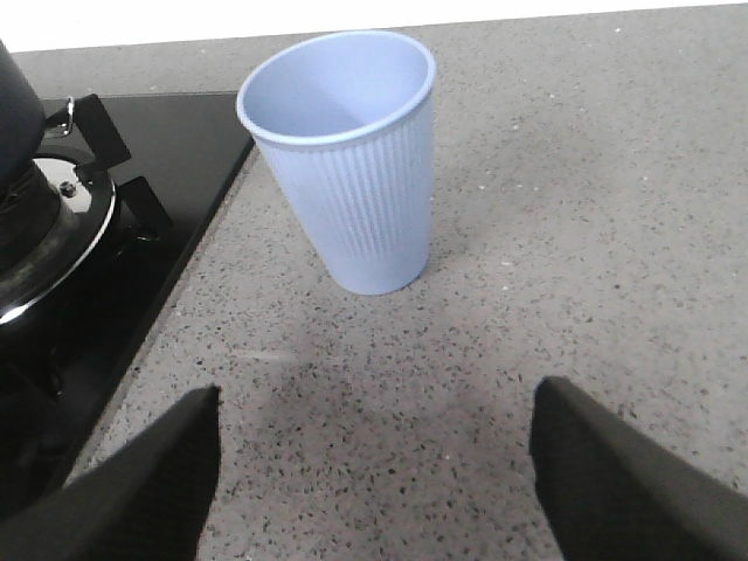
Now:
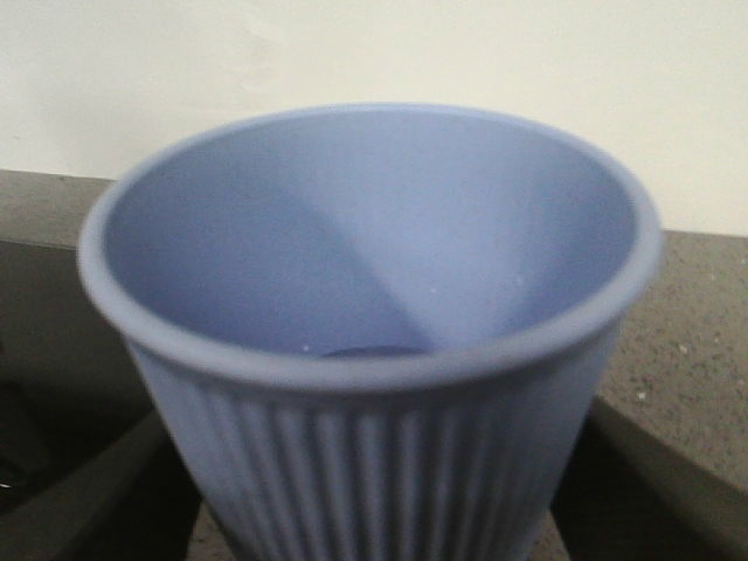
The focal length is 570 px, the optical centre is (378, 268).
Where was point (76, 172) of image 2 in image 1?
[127, 39]
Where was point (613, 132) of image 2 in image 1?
out of view
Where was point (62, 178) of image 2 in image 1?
[118, 46]
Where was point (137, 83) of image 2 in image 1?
out of view
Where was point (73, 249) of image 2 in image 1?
[148, 96]
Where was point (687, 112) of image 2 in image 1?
out of view
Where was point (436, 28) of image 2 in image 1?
out of view
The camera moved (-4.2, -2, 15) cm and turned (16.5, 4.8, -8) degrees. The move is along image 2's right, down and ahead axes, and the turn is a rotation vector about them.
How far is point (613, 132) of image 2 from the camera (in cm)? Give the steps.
In image 1: out of view, so can't triangulate
Depth ≈ 33.5 cm
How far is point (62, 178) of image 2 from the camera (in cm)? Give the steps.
In image 1: (118, 46)
Lens distortion: small
Corrected for the turn = (118, 46) rotated by (-16.5, -4.8, 8) degrees = (102, 180)
Disparity in x = 102 − 62 = 40 px
Pixels from centre = 102 − 378 = -276 px
Depth = (focal length × move right − pixels from centre × move ahead) ÷ disparity = (570 × (-4.2) − (-276) × 15) ÷ 40 = (-2394 − (-4140)) ÷ 40 = 1746 ÷ 40 = 43.6 cm
